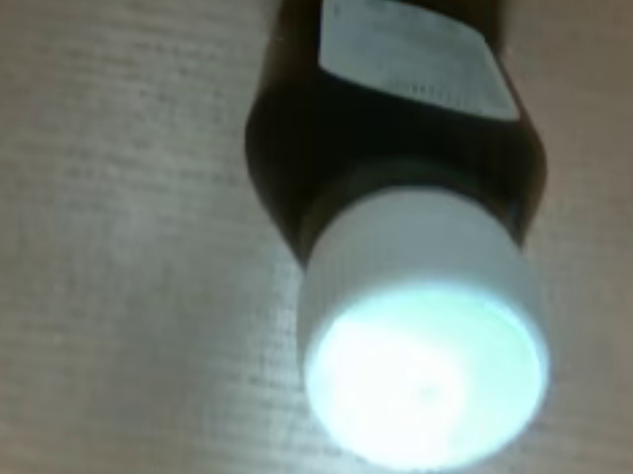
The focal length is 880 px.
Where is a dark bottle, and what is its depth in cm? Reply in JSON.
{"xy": [394, 144], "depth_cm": 12.7}
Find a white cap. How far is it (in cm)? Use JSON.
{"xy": [424, 340], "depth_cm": 10.1}
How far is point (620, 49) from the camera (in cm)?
20.0
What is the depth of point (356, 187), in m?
0.119
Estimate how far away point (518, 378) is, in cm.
10.3
